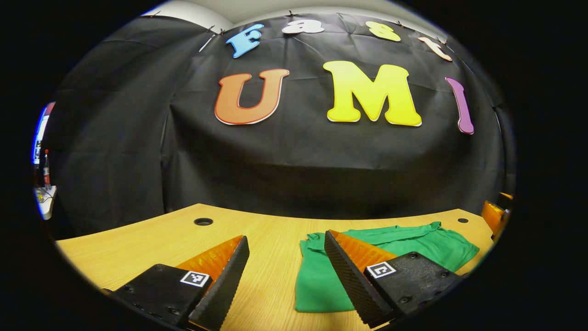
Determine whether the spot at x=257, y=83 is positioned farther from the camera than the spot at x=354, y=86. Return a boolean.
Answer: True
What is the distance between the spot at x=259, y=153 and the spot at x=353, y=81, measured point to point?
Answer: 45.7 cm.
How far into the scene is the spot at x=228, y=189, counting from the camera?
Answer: 50.6 cm.
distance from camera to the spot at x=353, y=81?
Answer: 42.1 cm.
